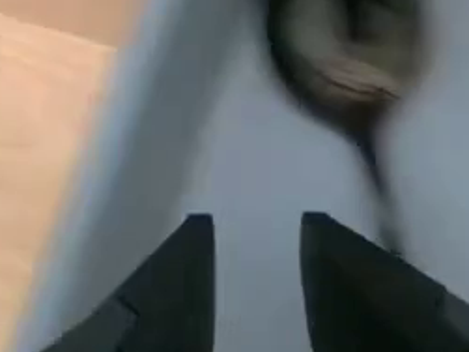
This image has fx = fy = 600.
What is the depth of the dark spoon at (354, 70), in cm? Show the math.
Real size: about 3.6 cm
Opposite edges: (275, 70), (421, 70)
Size in the image = 421 - 275 = 146 px
Depth = focal length * real size / size in the image = 600 * 3.6 / 146 = 14.8 cm
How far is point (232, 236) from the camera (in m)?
0.15
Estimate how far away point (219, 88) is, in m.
0.16
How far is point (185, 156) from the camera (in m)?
0.16
